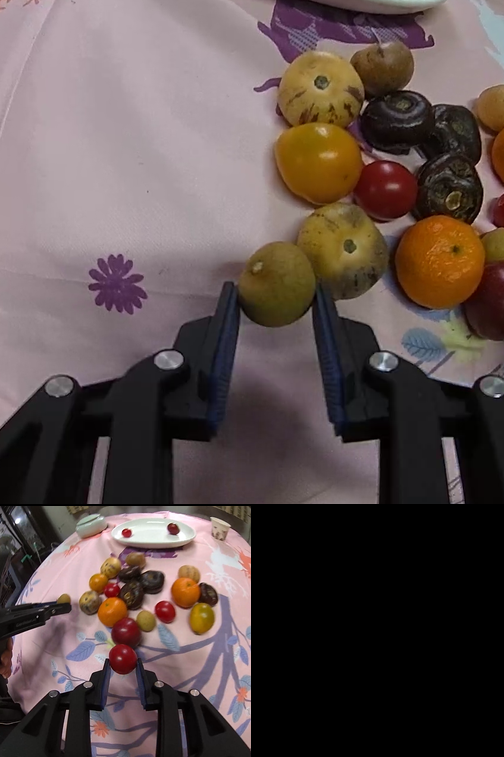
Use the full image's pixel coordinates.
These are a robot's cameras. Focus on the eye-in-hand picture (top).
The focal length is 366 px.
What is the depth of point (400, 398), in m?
0.066
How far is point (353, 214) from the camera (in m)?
0.154
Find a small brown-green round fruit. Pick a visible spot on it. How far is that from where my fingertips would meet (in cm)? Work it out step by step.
Where the fingertips would meet: at (273, 295), depth: about 13.1 cm
Small brown-green round fruit: at (277, 283), depth: about 11.1 cm
Ahead = object depth - fingertip depth = 11.1 - 13.1 = -2.0 cm
Right of the fingertips: about 0.1 cm
Down from the fingertips: about -0.9 cm
Distance = sqrt(ahead^2 + right^2 + down^2) = sqrt((-2.0)^2 + 0.1^2 + (-0.9)^2) = 2.2 cm
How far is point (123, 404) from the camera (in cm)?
6.3
